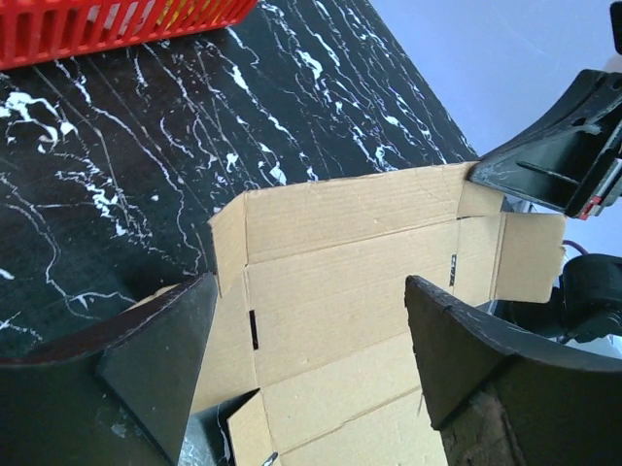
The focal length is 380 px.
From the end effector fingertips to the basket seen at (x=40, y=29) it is 22.8 centimeters.
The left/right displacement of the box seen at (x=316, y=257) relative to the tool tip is 0.4 centimeters to the right.
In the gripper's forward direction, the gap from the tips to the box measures 6.7 centimeters.
